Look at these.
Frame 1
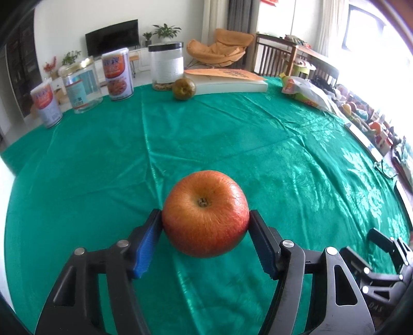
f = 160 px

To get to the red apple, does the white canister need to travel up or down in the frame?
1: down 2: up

1

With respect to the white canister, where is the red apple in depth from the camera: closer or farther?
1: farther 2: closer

2

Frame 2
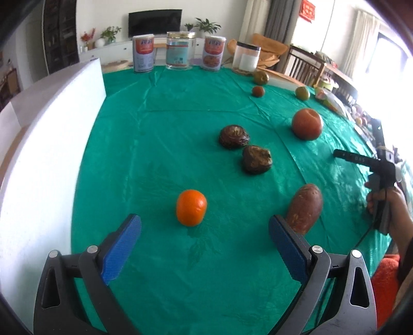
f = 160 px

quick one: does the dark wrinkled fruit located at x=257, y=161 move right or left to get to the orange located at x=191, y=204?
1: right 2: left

2

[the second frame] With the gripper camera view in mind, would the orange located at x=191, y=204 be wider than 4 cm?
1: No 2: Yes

1

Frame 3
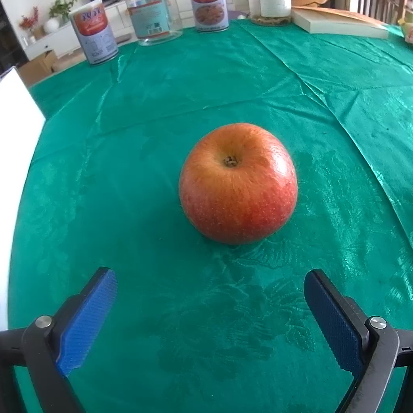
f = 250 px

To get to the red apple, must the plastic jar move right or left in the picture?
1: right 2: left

1

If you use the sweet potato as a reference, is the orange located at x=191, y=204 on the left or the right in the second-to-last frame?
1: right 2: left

2

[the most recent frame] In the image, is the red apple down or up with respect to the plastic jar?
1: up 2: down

2

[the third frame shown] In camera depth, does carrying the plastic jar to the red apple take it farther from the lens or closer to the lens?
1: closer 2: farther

1

